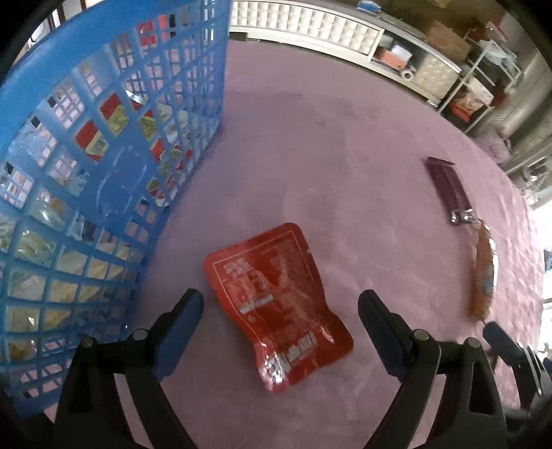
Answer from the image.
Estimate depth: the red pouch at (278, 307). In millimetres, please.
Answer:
About 109 millimetres.
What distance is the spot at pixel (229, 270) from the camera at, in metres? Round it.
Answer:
0.11 metres, roughly.
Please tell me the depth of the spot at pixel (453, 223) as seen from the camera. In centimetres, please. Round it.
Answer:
Somewhere near 16 centimetres.
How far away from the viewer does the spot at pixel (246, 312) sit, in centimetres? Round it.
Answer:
Estimated at 11 centimetres.
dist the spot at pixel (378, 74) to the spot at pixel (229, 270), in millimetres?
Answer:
Somewhere around 1552 millimetres.
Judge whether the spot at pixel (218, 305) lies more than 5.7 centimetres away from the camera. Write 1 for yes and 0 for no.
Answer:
1
